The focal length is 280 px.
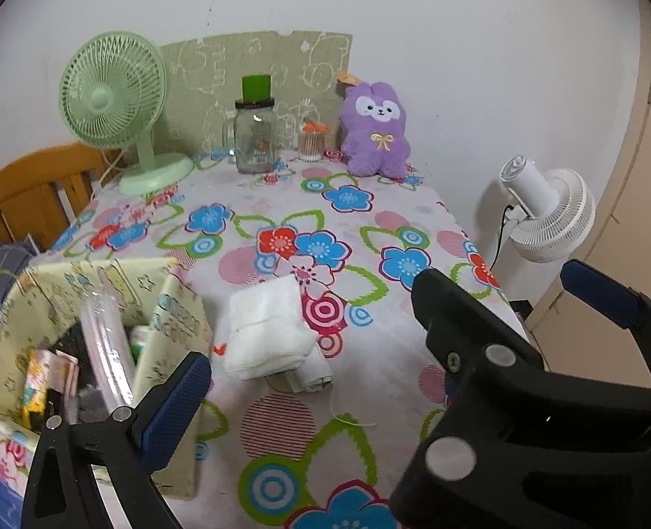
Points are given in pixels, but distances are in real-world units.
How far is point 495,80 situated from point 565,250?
1.487ft

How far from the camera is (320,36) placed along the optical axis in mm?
444

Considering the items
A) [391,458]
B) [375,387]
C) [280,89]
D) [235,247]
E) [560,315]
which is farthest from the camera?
[560,315]

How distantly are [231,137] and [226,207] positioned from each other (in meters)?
0.274

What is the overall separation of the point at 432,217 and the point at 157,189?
49.9 cm

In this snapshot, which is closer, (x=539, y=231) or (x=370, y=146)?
(x=370, y=146)

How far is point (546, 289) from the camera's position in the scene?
3.621 ft

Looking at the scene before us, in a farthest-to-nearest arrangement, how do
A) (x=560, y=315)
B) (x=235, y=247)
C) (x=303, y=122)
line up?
(x=560, y=315) > (x=303, y=122) > (x=235, y=247)

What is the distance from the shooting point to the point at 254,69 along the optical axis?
0.482 meters

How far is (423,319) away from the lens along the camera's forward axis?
3.46 inches

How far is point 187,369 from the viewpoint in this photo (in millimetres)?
89

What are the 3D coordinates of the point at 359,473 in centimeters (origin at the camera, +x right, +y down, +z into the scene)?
(2.5, 15.3, 16.4)

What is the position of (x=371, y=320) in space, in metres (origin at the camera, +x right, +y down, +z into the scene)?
(0.046, 0.056, 0.272)

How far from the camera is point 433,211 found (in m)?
0.445

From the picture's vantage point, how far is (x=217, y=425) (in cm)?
18.5

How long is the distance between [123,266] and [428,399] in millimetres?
270

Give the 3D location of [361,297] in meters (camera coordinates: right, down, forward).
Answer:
(0.038, 0.035, 0.295)

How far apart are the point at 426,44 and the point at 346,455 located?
2.381 ft

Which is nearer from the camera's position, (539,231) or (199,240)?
(199,240)

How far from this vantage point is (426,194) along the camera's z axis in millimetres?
488

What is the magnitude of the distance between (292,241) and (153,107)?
326 millimetres

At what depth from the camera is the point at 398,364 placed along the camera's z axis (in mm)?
238
